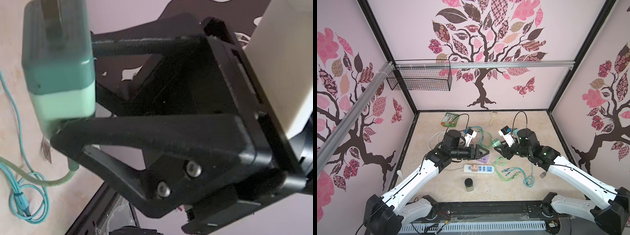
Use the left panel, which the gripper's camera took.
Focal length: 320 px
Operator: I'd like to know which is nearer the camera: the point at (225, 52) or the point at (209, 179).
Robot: The point at (209, 179).
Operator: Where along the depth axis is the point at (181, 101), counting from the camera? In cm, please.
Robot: Around 19.7 cm.
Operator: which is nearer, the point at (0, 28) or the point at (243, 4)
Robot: The point at (0, 28).
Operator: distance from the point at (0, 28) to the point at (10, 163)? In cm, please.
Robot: Around 19.7 cm.
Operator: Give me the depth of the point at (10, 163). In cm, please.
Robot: Around 41.2 cm.
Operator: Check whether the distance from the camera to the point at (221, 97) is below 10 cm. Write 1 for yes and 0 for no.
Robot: 0
